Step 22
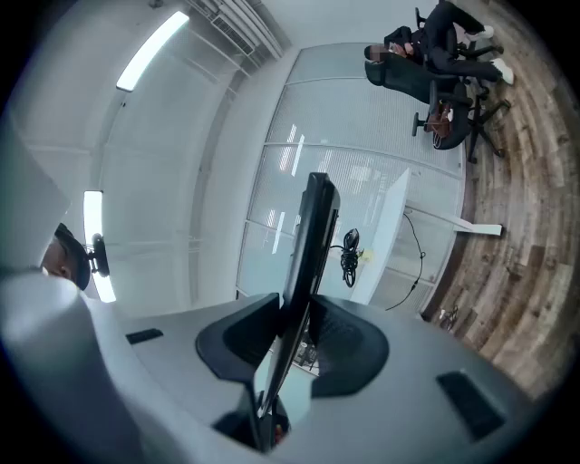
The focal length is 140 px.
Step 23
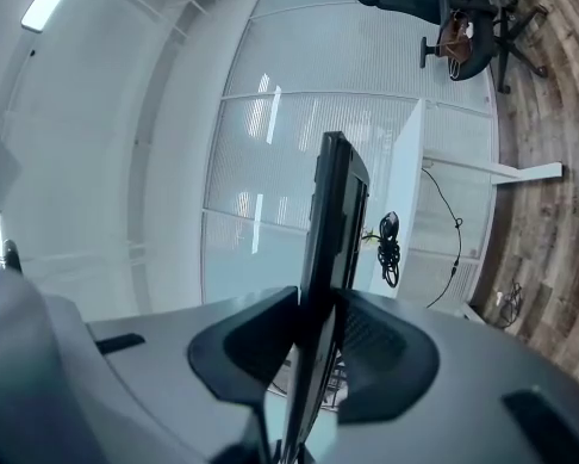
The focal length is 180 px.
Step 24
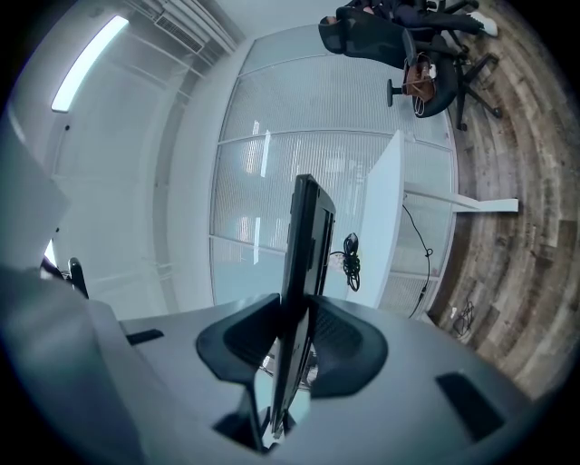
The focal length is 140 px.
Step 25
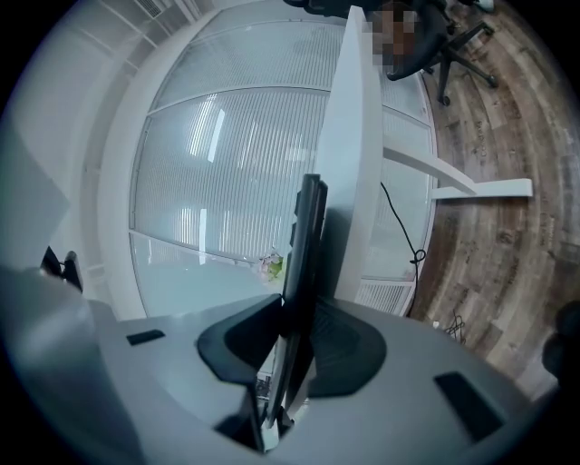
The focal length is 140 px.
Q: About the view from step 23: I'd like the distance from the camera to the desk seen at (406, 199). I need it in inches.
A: 20.7 inches
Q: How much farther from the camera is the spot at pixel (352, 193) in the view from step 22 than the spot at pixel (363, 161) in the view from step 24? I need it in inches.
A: 12.4 inches
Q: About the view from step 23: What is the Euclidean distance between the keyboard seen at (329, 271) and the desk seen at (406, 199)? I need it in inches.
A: 23.2 inches
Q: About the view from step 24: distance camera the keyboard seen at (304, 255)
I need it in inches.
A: 3.6 inches
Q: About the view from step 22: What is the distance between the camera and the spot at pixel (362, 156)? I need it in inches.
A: 43.3 inches
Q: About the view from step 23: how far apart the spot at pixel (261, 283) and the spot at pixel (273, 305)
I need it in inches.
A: 56.2 inches
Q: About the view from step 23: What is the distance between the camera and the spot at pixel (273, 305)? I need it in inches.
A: 3.4 inches
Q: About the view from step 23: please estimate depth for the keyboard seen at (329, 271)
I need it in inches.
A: 3.7 inches
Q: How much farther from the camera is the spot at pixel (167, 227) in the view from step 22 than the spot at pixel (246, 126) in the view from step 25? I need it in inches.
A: 36.6 inches
